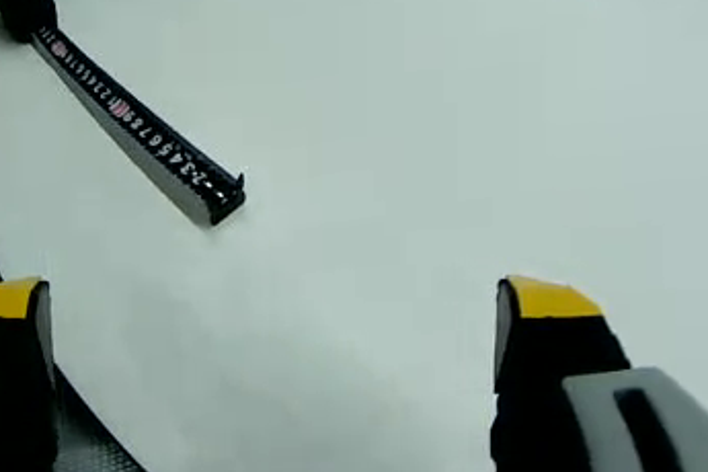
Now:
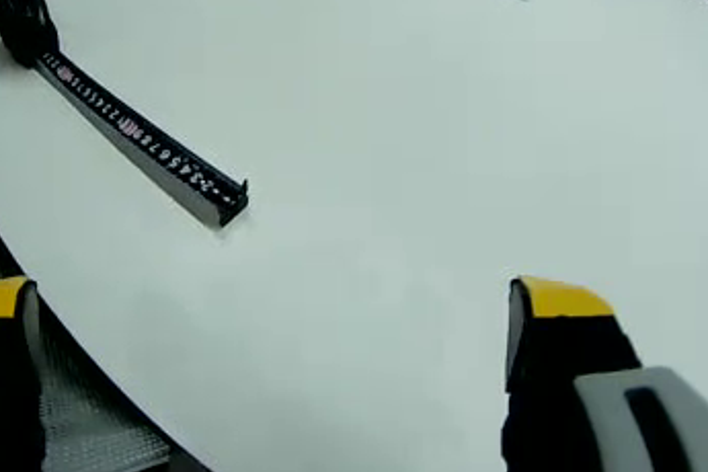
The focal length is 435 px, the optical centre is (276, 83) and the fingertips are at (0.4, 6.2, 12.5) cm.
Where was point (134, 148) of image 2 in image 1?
[123, 132]
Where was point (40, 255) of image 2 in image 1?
[14, 249]
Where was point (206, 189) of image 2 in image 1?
[197, 182]
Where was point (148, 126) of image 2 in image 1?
[140, 108]
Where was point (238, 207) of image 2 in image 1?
[232, 204]
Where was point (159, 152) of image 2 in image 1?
[149, 138]
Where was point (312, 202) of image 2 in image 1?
[318, 200]
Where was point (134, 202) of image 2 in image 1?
[122, 193]
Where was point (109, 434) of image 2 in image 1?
[80, 449]
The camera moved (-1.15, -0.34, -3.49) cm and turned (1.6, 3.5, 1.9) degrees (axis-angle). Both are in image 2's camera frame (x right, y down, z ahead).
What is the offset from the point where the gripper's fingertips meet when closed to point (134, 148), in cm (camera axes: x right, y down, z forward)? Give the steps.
Same point in image 1: (123, 132)
Lens distortion: small
Corrected for the turn = (123, 132) rotated by (-1.6, -3.5, -1.9) degrees = (94, 151)
Shift in x = 94 - 134 = -40 px
Pixels from centre = 94 - 276 = -182 px
Depth = (focal length * move right - pixels from centre * move ahead) / shift = (435 * (-1.15) - (-182) * (-3.49)) / (-40) = (-500.25 - 635.18) / (-40) = -1135.43 / (-40) = 28.4 cm
Right of the camera: about -9.7 cm
Down from the camera: about 4.5 cm
Offset = (right, down, depth) - fingertips = (-9.7, 4.5, 28.4) - (0.4, 6.2, 12.5) = (-10.1, -1.7, 15.9) cm
If I closed now, would that point be between the fingertips? no
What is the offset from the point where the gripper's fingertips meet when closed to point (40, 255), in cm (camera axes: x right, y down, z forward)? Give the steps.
Same point in image 1: (14, 249)
Lens distortion: too large to triangulate
Estimated depth: about 22.3 cm
Right of the camera: about -14.5 cm
Down from the camera: about 10.5 cm
Offset = (right, down, depth) - fingertips = (-14.5, 10.5, 22.3) - (0.4, 6.2, 12.5) = (-14.9, 4.3, 9.8) cm
If I closed now, would that point be between the fingertips? no
